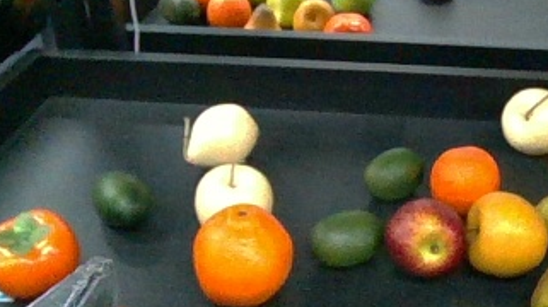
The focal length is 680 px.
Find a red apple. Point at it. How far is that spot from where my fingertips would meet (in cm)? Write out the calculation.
Where the fingertips would meet: at (401, 285), depth ~ 10.0 cm
Red apple: at (425, 231), depth ~ 67.0 cm
Forward = object depth - fingertip depth = 67.0 - 10.0 = 57.0 cm
Right of the fingertips ~ 6.8 cm
Down from the fingertips ~ 7.4 cm
Straight-line distance = sqrt(forward**2 + right**2 + down**2) = sqrt(57.0**2 + 6.8**2 + 7.4**2) = 57.9 cm
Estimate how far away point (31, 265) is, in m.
0.643
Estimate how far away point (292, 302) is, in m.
0.669
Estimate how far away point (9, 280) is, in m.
0.641
